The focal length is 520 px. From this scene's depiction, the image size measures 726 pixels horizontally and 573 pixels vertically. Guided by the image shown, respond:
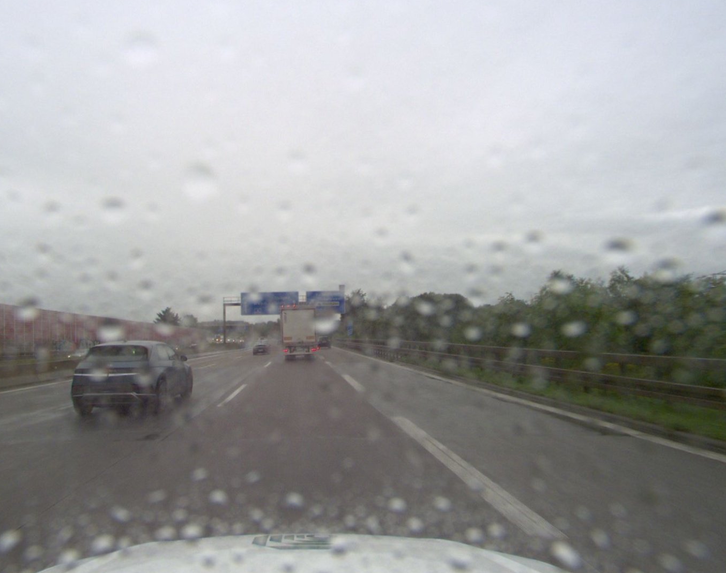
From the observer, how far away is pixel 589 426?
30.2 feet

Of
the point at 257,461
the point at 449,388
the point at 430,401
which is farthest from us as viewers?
the point at 449,388

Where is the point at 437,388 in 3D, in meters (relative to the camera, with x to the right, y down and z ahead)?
(2.10, 3.03, 15.74)

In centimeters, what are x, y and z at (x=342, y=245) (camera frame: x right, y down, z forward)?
(-368, -602, 8080)

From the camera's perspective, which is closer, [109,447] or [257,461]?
[257,461]

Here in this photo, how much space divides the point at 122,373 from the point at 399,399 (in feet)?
23.0

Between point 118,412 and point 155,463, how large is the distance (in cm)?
314

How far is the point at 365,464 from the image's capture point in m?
6.17

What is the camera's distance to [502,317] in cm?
3076

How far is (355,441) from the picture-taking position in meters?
7.63

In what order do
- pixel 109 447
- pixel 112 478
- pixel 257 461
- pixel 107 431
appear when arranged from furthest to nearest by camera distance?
1. pixel 107 431
2. pixel 109 447
3. pixel 257 461
4. pixel 112 478

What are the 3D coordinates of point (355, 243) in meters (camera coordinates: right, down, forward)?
(-1.72, -6.30, 80.78)

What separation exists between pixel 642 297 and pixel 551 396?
24282 mm

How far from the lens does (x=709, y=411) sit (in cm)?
879

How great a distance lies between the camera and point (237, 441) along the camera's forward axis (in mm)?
7436

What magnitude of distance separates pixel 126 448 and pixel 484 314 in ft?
86.1

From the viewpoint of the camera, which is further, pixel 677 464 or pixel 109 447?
pixel 109 447

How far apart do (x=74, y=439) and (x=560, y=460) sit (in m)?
7.56

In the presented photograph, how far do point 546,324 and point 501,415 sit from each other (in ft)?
45.5

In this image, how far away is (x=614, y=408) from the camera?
33.6ft

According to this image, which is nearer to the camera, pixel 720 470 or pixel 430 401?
pixel 720 470

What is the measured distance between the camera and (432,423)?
932 centimetres

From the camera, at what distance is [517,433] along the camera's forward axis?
853 cm
